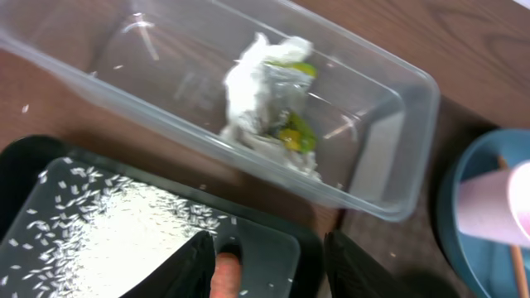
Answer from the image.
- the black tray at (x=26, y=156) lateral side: left
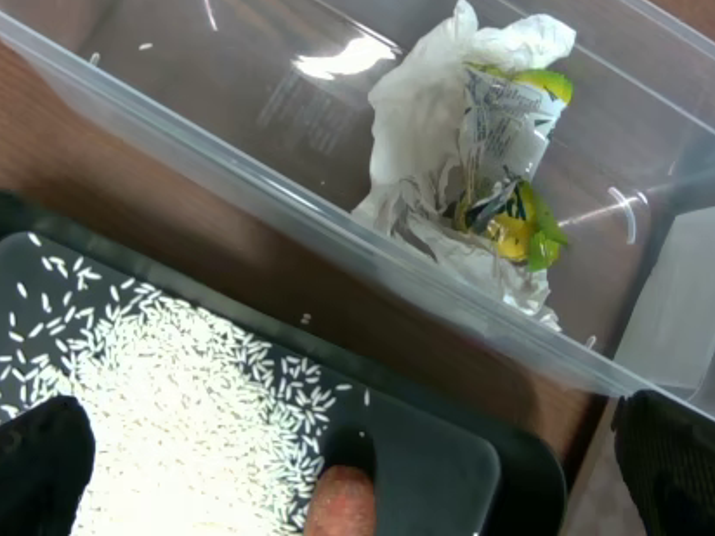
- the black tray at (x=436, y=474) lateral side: right
